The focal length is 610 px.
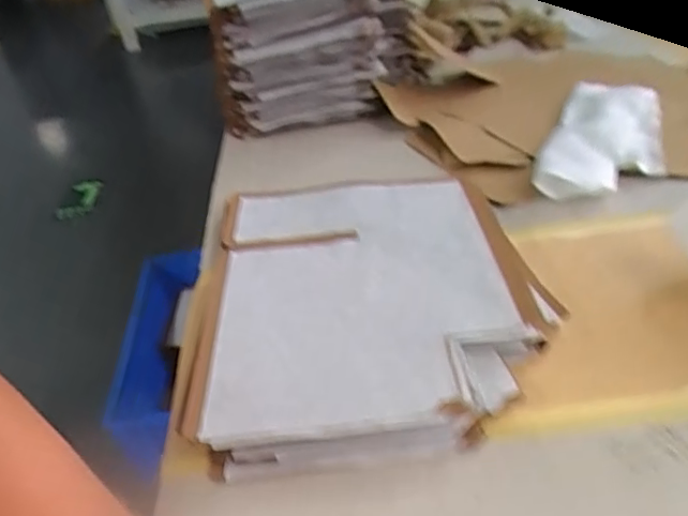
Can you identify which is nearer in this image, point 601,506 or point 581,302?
point 601,506

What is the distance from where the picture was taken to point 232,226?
457mm

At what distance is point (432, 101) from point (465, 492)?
455 millimetres

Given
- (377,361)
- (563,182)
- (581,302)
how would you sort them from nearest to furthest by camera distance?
(377,361) < (581,302) < (563,182)

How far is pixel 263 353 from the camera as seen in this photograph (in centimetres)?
36.0

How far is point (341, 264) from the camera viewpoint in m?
0.420

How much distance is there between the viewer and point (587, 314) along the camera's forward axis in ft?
1.243

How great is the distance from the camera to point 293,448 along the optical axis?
0.305 meters

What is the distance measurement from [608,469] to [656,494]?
0.022m

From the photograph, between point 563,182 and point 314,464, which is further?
point 563,182

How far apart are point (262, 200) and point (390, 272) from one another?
14.1 cm

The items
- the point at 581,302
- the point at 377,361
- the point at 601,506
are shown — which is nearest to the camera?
the point at 601,506

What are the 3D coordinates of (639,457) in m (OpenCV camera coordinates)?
(0.143, 0.097, 0.297)

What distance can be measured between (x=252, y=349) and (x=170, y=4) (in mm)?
2537

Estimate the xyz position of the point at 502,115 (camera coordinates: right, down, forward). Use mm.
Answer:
(179, -162, 696)

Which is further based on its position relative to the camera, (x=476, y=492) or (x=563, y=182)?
(x=563, y=182)

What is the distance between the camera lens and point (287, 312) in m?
0.393

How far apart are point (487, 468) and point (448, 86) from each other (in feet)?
1.535

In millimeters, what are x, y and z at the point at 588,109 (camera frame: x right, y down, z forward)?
(230, -139, 575)

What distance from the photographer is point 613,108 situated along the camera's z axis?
54.6 centimetres

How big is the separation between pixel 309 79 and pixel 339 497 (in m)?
0.427

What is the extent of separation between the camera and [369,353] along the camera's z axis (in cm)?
34.9

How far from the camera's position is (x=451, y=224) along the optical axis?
430 mm
